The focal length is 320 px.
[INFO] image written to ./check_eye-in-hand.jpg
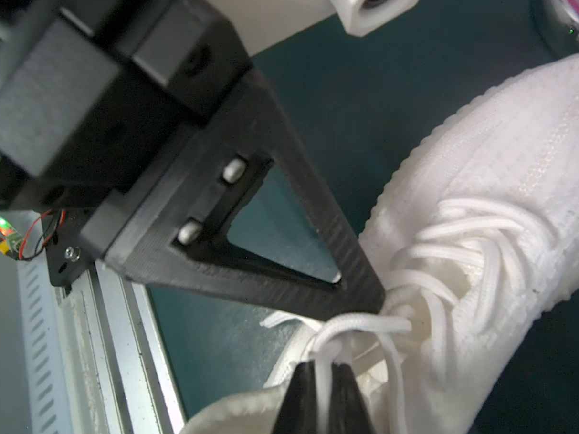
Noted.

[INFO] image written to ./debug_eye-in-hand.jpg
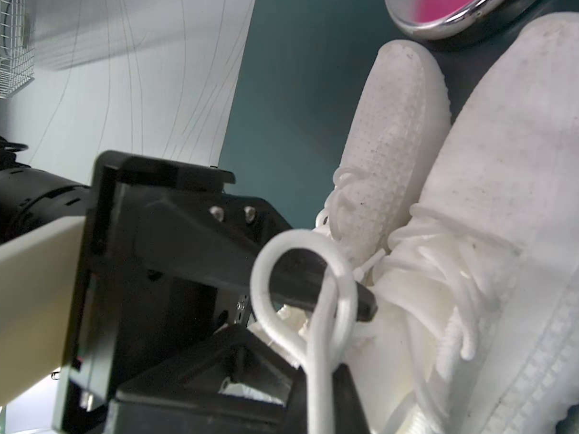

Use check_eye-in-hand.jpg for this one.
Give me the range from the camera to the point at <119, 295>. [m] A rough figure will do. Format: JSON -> {"answer_m": 0.27}
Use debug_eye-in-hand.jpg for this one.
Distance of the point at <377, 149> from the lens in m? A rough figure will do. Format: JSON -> {"answer_m": 0.20}
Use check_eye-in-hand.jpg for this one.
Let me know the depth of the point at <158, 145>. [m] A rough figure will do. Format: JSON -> {"answer_m": 0.09}
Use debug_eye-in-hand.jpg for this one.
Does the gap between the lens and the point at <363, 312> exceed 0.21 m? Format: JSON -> {"answer": false}
